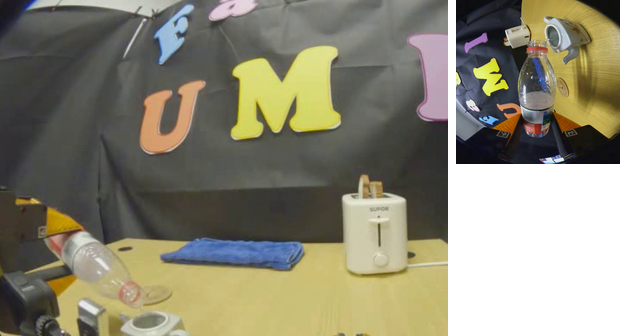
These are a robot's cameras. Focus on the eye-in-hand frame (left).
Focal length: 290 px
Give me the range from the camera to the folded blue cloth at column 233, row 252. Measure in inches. 27.9
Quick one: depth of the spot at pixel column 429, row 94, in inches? 23.8
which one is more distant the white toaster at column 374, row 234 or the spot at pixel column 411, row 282 white toaster at column 374, row 234
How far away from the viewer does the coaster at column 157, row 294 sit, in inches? 20.0
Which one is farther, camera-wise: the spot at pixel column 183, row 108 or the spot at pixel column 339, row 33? spot at pixel column 183, row 108
